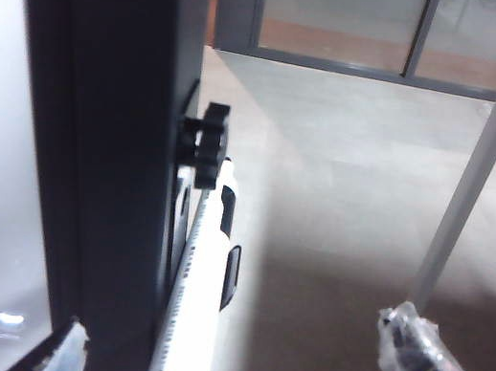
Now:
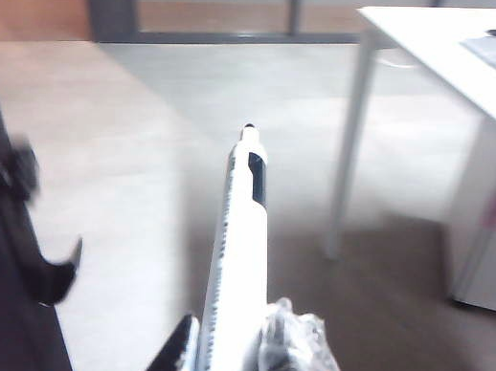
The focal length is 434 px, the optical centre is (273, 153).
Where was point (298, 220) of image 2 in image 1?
[381, 270]
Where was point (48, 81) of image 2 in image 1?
hidden
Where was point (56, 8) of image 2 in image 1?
hidden
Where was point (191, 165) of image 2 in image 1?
[280, 185]
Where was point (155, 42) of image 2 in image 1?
[268, 59]
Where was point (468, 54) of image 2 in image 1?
out of view
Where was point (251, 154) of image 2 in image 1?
moved
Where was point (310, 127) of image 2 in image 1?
[410, 174]
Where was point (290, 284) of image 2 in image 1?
[361, 339]
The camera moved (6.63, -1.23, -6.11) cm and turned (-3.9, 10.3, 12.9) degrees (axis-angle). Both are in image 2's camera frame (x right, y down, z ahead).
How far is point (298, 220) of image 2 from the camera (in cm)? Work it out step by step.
In image 1: (381, 270)
Lens distortion: small
Without the rotation = (381, 270) rotated by (3.9, -10.3, -12.9) degrees = (319, 219)
Shift in x = 319 - 298 = 21 px
Pixels from centre = 319 - 273 = 46 px
Depth = (focal length * move right - pixels from centre * move ahead) / shift = (434 * 6.63 - 46 * (-6.11)) / 21 = (2877.42 - (-281.06)) / 21 = 3158.48 / 21 = 150.4 cm
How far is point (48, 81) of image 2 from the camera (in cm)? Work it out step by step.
In image 1: hidden, so can't triangulate
Estimated depth: about 220.5 cm
